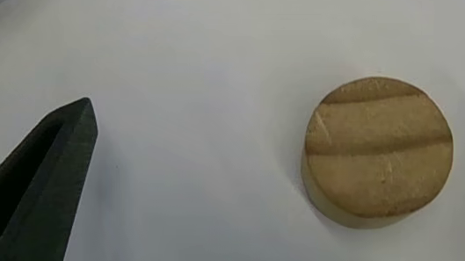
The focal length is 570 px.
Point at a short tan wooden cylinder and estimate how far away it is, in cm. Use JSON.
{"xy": [378, 149], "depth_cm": 12.5}
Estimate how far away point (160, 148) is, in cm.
15.6
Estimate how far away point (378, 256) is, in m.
0.15
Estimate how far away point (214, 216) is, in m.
0.15
